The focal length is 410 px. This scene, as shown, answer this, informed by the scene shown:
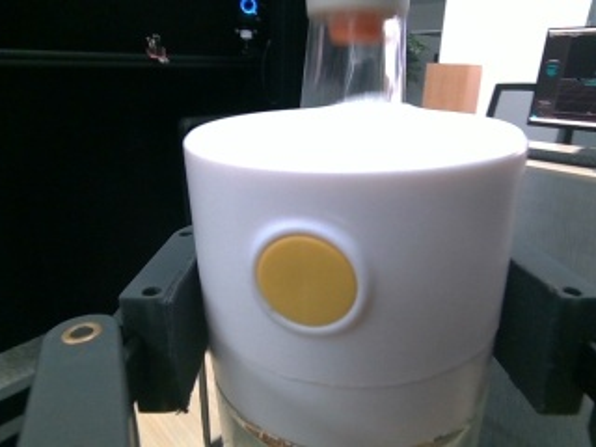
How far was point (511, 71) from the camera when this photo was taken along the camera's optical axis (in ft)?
11.145

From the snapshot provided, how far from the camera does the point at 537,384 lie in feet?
0.238

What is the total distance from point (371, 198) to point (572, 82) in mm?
1753

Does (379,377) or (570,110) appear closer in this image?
(379,377)

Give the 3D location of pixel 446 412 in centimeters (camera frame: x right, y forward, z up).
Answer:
(2.6, 6.9, -3.3)

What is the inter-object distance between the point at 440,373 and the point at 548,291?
0.024m

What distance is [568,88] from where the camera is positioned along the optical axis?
56.54 inches

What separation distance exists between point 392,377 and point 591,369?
0.035 meters

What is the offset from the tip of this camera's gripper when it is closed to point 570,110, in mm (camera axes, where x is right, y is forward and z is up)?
(981, 1335, 416)

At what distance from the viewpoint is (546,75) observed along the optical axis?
148.0 cm

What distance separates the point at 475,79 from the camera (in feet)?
11.752

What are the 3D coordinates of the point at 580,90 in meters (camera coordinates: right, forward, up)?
(1.002, 1.413, 0.473)

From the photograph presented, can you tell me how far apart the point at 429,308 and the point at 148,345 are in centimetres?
4.9

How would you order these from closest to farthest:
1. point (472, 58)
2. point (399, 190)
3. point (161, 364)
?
point (399, 190) < point (161, 364) < point (472, 58)

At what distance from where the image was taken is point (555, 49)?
4.727ft

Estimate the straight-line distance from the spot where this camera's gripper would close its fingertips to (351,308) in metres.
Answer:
0.054

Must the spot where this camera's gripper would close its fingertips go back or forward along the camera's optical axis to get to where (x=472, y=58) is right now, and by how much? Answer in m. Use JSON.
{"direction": "forward", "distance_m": 3.582}

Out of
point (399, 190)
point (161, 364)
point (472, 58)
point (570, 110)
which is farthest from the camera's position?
point (472, 58)

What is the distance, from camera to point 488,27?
351.9cm

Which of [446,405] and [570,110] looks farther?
[570,110]

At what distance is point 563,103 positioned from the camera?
1.458 m

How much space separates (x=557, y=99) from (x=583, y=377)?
1.737 meters

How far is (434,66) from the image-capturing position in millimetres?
3757

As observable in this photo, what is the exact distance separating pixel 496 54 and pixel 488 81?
21.9 cm

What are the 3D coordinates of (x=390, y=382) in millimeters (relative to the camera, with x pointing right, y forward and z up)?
(15, 64, -25)

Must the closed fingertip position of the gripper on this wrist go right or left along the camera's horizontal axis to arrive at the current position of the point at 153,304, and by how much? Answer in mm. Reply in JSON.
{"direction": "left", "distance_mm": 36}

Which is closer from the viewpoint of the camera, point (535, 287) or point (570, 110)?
point (535, 287)
